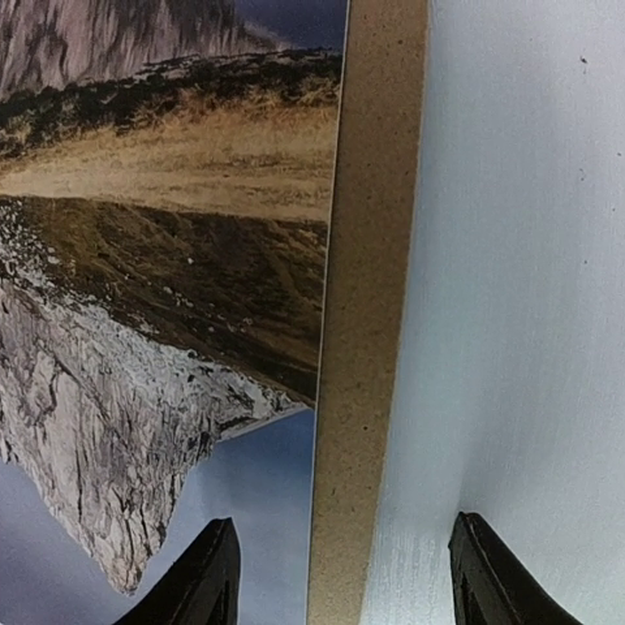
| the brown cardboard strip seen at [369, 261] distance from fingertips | 0.063 m |
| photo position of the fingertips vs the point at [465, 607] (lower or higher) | higher |
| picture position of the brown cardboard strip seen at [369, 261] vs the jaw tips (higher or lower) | higher |
